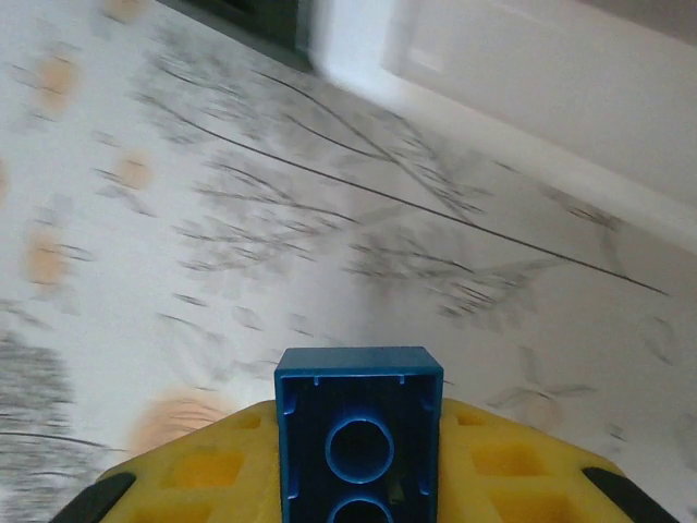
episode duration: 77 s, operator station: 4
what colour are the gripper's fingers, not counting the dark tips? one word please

yellow

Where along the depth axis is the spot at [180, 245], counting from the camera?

12.5 centimetres

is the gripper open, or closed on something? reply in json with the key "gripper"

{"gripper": "closed"}

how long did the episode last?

the episode lasted 77 seconds.

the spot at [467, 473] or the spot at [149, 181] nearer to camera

The spot at [467, 473]

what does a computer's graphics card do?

it handles the work of drawing images and video for the screen.

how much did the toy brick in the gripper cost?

i can't tell what it cost from a photo.

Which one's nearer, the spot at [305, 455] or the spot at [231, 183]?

The spot at [305, 455]

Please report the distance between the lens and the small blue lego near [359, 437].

8.4 centimetres

